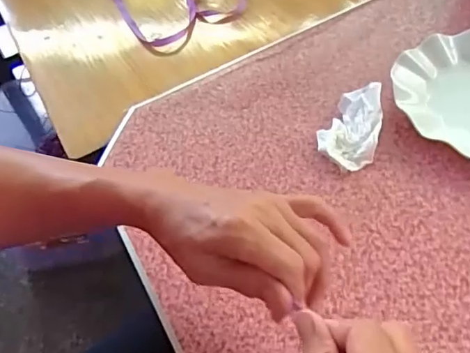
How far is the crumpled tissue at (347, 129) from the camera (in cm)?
52.2
